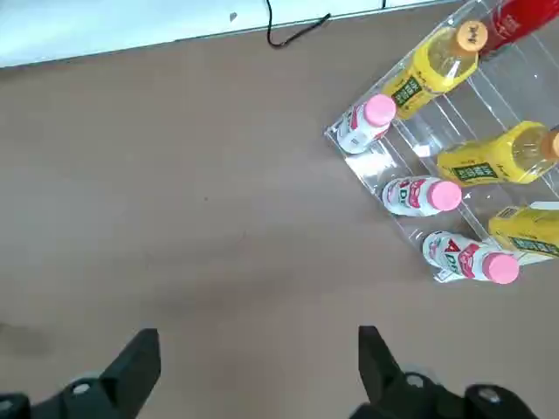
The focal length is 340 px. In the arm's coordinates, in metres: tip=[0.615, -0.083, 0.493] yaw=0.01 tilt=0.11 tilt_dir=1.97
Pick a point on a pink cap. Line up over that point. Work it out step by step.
Pink cap: pixel (500, 266)
Going straight down, the gripper lands at: (287, 235)
Gap right in the picture ≈ 0.277 m
Gap up in the picture ≈ -0.025 m
Picture right, in the arm's axes = (cos(yaw), sin(yaw)) = (cos(0.01), sin(0.01)) = (1.000, 0.010)
Picture up, in the arm's axes = (-sin(yaw), cos(yaw)) = (-0.010, 1.000)
Move = gap right · picture right + gap up · picture up = 0.277 · (1.000, 0.010) + (-0.025) · (-0.010, 1.000) = (0.277, -0.022) m
Target = tip + move = (0.615, -0.083) + (0.277, -0.022) = (0.892, -0.105) m
Distance to move = √(0.277² + (-0.022)²) = 0.278 m
Lined up already (within 0.02 m)? 0.278 ≥ 0.02, so no
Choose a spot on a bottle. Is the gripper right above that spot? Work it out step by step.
Bottle: pixel (417, 195)
Going straight down, the gripper lands at: (287, 235)
Gap right in the picture ≈ 0.185 m
Gap up in the picture ≈ 0.068 m
Picture right, in the arm's axes = (cos(yaw), sin(yaw)) = (cos(0.01), sin(0.01)) = (1.000, 0.010)
Picture up, in the arm's axes = (-sin(yaw), cos(yaw)) = (-0.010, 1.000)
Move = gap right · picture right + gap up · picture up = 0.185 · (1.000, 0.010) + 0.068 · (-0.010, 1.000) = (0.184, 0.070) m
Target = tip + move = (0.615, -0.083) + (0.184, 0.070) = (0.799, -0.013) m
Distance to move = √(0.184² + 0.070²) = 0.197 m
Lined up (within 0.02 m)? 0.197 ≥ 0.02, so no
